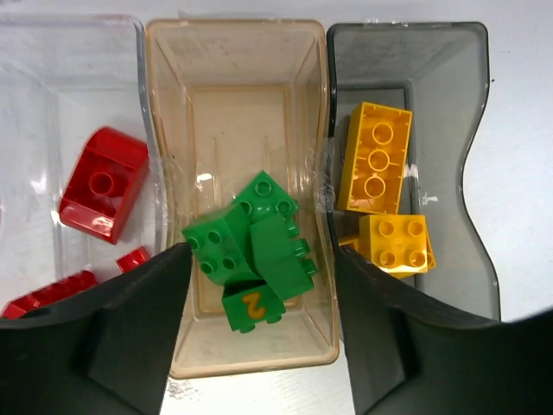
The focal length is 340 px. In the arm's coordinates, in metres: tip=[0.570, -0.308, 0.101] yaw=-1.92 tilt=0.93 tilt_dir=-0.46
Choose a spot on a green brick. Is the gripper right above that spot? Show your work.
Green brick: at (251, 303)
Going straight down, the gripper lands at: (256, 248)
Error right in the picture ≈ -0.001 m
Error up in the picture ≈ -0.029 m
Picture right, in the arm's axes = (cos(yaw), sin(yaw)) = (cos(-1.92), sin(-1.92)) = (-0.342, -0.940)
Picture up, in the arm's axes = (-sin(yaw), cos(yaw)) = (0.940, -0.342)
Move = error right * picture right + error up * picture up = -0.001 * (-0.342, -0.940) + (-0.029) * (0.940, -0.342) = (-0.027, 0.011) m
Goal = tip + move = (0.570, -0.308) + (-0.027, 0.011) = (0.543, -0.297) m
Distance to move = sqrt((-0.027)^2 + 0.011^2) = 0.029 m
Lined up (within 0.02 m)? 0.029 >= 0.02, so no
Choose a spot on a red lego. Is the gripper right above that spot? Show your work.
Red lego: at (110, 172)
Going straight down, the gripper lands at: (256, 248)
Error right in the picture ≈ -0.078 m
Error up in the picture ≈ 0.040 m
Picture right, in the arm's axes = (cos(yaw), sin(yaw)) = (cos(-1.92), sin(-1.92)) = (-0.342, -0.940)
Picture up, in the arm's axes = (-sin(yaw), cos(yaw)) = (0.940, -0.342)
Move = error right * picture right + error up * picture up = -0.078 * (-0.342, -0.940) + 0.040 * (0.940, -0.342) = (0.064, 0.060) m
Goal = tip + move = (0.570, -0.308) + (0.064, 0.060) = (0.634, -0.248) m
Distance to move = sqrt(0.064^2 + 0.060^2) = 0.088 m
Lined up (within 0.02 m)? 0.088 >= 0.02, so no
